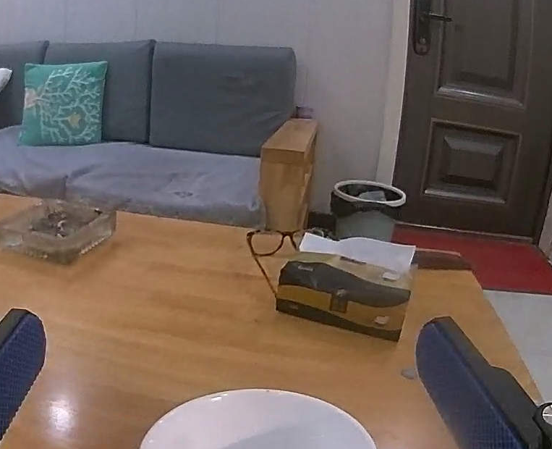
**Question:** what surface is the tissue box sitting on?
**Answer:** a wooden table

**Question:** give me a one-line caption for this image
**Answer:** A living room seen over a coffee table holding everyday items, with a grey sofa and a dark door behind it.

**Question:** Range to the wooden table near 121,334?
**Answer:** 0.47 m.

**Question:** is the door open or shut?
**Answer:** shut

